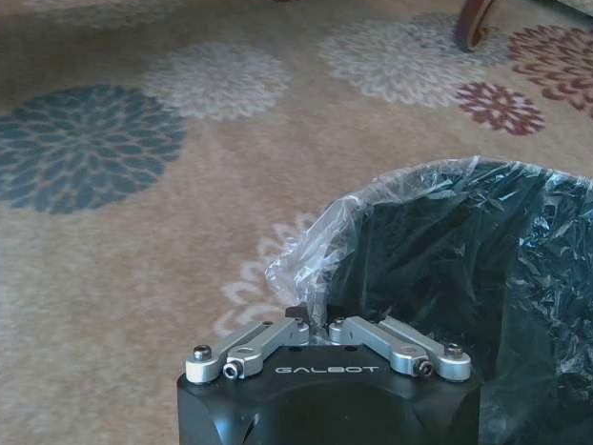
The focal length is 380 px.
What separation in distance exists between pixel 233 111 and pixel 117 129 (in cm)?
23.5

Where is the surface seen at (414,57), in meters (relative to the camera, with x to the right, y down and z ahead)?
(0.322, -0.451, 1.030)

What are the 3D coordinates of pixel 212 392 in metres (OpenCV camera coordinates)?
(-0.028, 0.057, 0.124)

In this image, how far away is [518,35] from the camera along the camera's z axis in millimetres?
1180

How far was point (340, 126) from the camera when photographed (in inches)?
31.98

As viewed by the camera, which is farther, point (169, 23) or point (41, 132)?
point (169, 23)

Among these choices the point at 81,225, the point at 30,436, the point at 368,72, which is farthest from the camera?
the point at 368,72

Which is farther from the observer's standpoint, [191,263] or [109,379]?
[191,263]

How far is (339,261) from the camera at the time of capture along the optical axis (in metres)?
0.184

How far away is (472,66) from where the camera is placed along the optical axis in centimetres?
103.2

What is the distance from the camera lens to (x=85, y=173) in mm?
665

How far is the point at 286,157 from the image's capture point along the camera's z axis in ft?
2.417

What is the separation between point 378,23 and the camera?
1148 millimetres

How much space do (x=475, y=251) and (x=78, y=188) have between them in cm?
64.0

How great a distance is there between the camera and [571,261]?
22.3 centimetres

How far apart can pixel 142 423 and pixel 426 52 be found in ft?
3.580

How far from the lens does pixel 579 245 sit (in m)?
0.221

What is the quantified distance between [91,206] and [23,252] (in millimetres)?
119

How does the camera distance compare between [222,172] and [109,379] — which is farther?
[222,172]

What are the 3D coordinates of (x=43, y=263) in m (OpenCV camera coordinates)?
(-0.374, 0.061, 0.549)

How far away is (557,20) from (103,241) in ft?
5.070

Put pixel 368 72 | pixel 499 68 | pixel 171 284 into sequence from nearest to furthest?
pixel 171 284, pixel 368 72, pixel 499 68

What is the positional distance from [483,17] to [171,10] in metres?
0.868
